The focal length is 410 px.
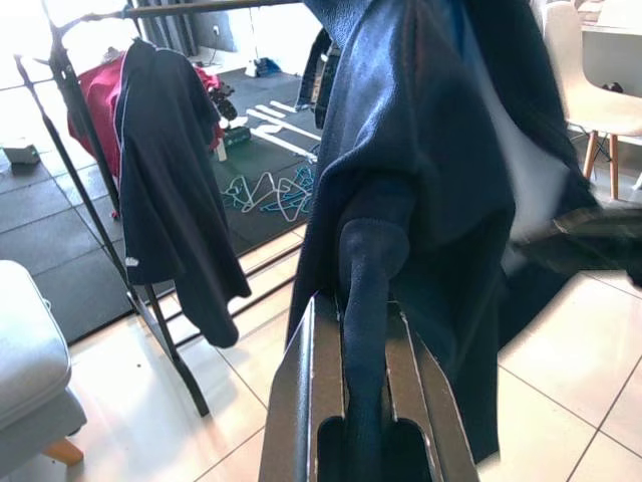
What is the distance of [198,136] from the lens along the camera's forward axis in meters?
0.81

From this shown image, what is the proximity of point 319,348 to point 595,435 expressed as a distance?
3.830 feet

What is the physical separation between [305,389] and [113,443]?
1115 mm

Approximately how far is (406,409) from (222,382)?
3.632 ft

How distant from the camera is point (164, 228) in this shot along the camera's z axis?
811mm

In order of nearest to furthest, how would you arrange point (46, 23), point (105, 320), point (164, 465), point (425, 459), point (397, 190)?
point (425, 459) → point (397, 190) → point (46, 23) → point (164, 465) → point (105, 320)

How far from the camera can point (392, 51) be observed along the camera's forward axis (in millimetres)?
102

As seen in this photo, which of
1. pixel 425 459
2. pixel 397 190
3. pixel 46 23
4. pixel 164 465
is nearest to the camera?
pixel 425 459

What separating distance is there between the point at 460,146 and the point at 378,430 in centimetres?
7.4

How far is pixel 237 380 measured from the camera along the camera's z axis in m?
1.08

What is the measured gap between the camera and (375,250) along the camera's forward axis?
8.4 cm

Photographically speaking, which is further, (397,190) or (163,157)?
(163,157)

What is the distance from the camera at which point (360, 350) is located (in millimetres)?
72

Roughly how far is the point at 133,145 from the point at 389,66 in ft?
2.50

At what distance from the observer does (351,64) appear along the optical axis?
115 millimetres

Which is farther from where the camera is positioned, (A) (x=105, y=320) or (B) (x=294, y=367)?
(A) (x=105, y=320)

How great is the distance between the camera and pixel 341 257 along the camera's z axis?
0.291 ft

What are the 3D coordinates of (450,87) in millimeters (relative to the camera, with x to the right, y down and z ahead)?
(33, -39, 104)

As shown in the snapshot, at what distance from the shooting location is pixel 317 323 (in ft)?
0.26

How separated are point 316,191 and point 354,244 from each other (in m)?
0.02

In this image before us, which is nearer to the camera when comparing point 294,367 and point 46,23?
point 294,367

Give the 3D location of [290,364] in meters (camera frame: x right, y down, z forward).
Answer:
(-0.006, 0.022, 0.074)

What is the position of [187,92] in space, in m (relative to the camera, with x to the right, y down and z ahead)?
(-0.257, -0.277, 0.768)
